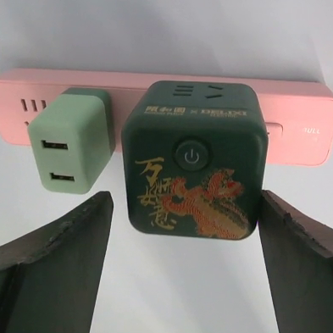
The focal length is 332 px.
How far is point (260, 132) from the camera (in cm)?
12.1
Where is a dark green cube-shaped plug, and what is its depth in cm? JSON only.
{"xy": [193, 160], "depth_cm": 12.6}
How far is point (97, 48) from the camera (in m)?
0.208
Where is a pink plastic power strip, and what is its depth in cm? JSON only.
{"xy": [303, 118], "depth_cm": 19.5}
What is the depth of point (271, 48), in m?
0.197
